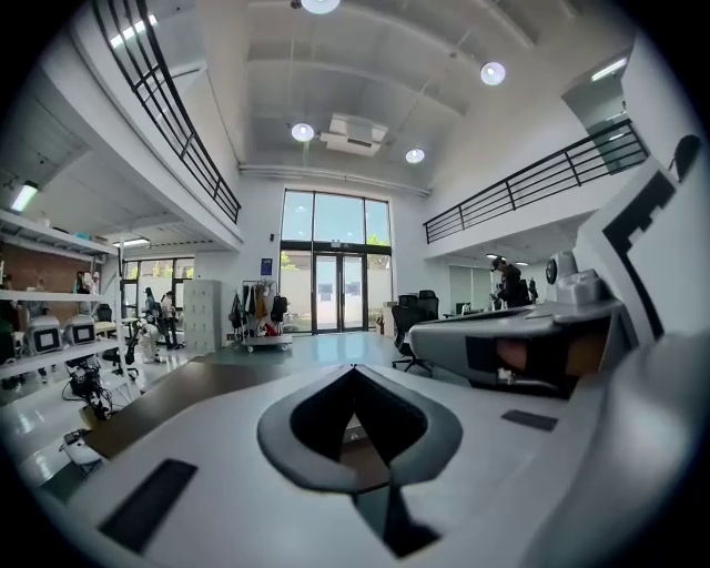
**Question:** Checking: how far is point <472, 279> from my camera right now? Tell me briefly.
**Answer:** Maybe 641 centimetres.

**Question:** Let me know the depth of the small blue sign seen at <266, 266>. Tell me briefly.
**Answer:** 416 centimetres, roughly.

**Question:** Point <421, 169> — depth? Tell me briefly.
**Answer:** The camera is 546 centimetres from point <421, 169>.

